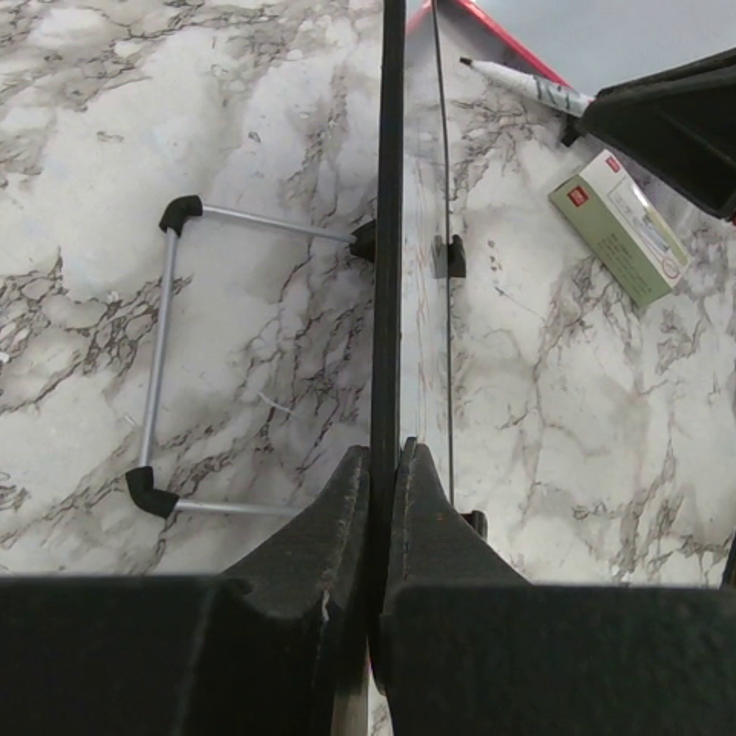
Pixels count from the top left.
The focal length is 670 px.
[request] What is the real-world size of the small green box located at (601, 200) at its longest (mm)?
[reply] 108 mm.
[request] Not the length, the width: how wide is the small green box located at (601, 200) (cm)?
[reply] 5.4 cm.
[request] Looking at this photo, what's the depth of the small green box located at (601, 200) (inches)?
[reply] 18.8 in.
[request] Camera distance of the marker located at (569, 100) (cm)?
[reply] 32.0 cm.
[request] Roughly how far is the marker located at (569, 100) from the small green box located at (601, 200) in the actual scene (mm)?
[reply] 167 mm.
